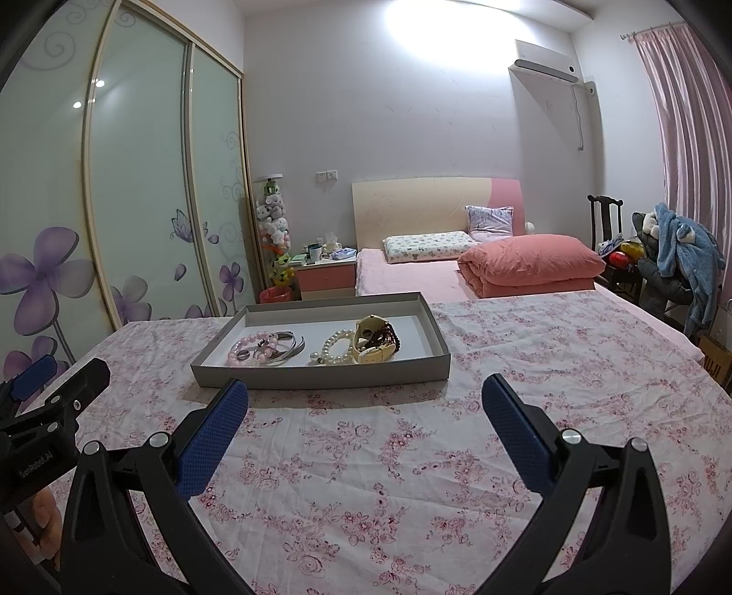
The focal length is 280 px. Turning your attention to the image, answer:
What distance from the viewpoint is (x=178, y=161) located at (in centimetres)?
120.8

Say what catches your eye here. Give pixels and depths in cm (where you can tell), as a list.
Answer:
- pink floral cloth (549, 366): 29.2 cm
- pearl bracelet (336, 343)
- pink bead bracelet (244, 346)
- grey shallow tray (320, 377): 30.2 cm
- nightstand (326, 277): 205.6 cm
- pink quilt (530, 265): 109.1 cm

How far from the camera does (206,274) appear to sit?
152.0 centimetres

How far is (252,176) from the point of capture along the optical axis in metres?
2.12

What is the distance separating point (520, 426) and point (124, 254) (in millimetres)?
1347

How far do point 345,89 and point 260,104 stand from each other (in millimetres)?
744

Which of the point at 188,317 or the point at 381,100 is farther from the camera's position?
the point at 381,100

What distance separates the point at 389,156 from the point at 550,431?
2.33 metres

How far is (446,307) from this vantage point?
0.49m

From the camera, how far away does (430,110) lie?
1924 millimetres

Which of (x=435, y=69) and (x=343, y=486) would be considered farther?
(x=435, y=69)

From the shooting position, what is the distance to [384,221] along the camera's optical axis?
2189mm

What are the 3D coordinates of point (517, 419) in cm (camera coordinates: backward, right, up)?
(-7.1, 4.6, -3.7)

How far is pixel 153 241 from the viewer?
1059 mm

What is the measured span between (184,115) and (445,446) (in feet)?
6.28

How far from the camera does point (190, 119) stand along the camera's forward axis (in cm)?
119.1

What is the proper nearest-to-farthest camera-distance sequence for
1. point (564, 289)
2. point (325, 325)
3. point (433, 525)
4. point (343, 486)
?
1. point (433, 525)
2. point (343, 486)
3. point (325, 325)
4. point (564, 289)

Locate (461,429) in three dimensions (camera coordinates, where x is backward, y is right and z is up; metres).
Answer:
(-0.233, 0.089, -0.123)
